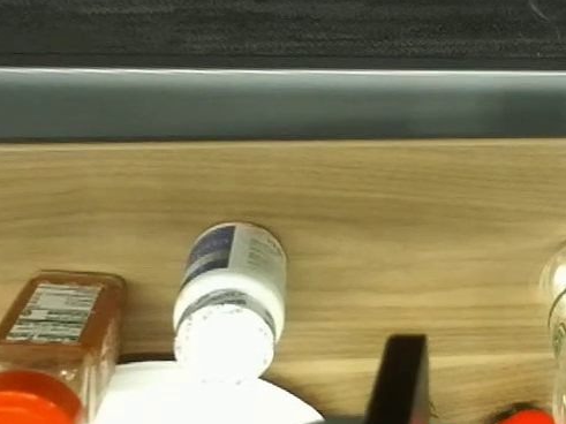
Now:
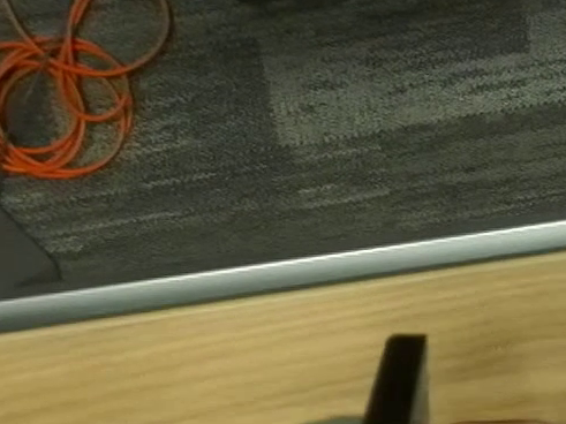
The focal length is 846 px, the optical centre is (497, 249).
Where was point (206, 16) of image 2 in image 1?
out of view
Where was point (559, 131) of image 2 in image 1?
out of view
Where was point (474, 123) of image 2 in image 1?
out of view
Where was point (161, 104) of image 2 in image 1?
out of view
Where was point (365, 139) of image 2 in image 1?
out of view
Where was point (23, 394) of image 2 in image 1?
out of view
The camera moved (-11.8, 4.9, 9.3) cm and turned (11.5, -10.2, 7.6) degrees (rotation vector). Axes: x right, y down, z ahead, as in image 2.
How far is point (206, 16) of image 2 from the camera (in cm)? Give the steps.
Same point in image 1: out of view, so can't triangulate
Depth by eye ≈ 131.3 cm
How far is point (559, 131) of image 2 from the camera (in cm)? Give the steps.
Same point in image 1: out of view, so can't triangulate
Depth by eye ≈ 138.8 cm
